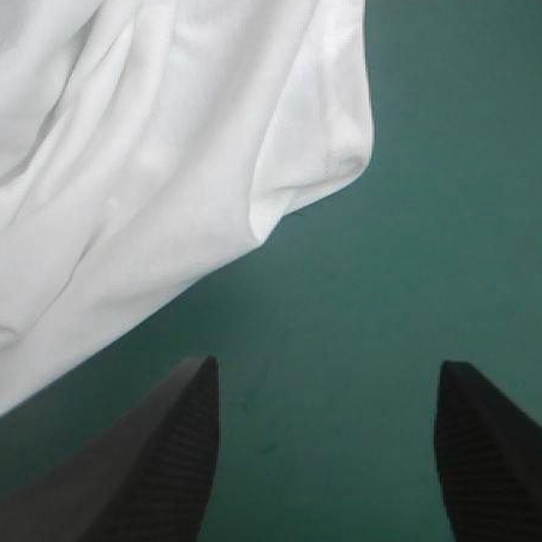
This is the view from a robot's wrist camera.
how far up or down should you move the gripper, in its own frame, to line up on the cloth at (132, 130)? 0.030 m up
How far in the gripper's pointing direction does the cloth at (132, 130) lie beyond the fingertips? 0.148 m
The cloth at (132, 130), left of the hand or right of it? left
